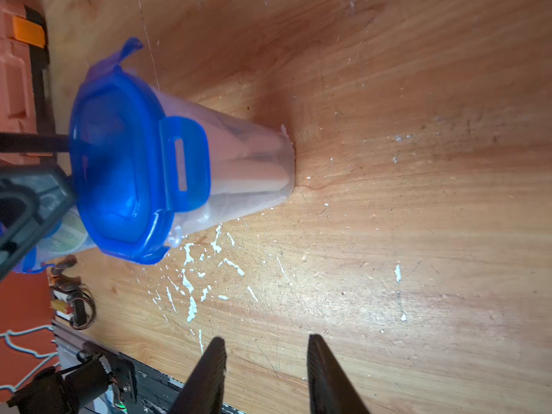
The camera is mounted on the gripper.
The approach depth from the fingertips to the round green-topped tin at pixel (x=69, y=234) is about 14 centimetres.
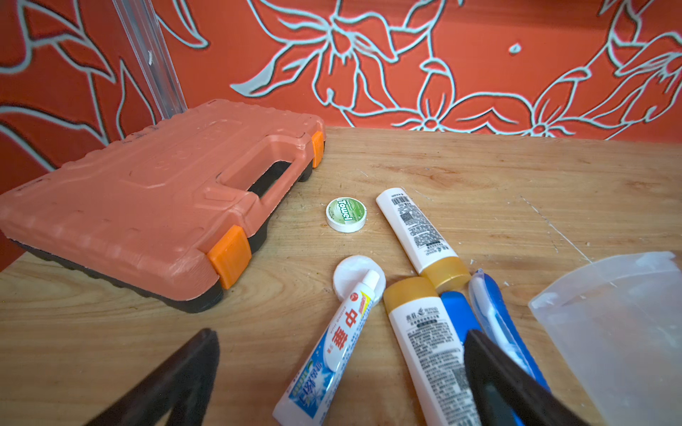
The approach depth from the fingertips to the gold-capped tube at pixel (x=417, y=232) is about 13 centimetres.
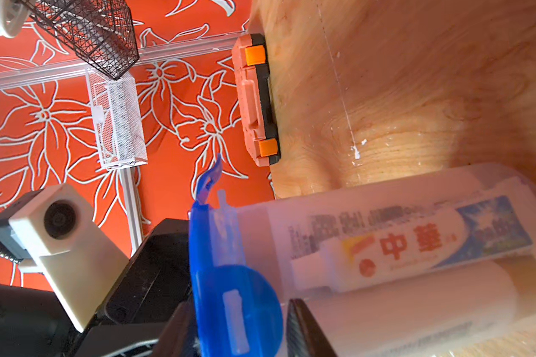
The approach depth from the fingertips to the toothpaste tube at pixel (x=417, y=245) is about 2 centimetres.
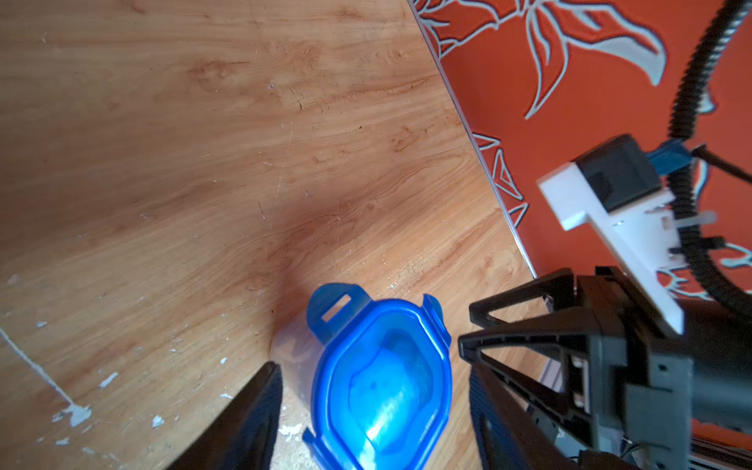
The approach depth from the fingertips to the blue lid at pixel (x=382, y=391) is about 3 centimetres.
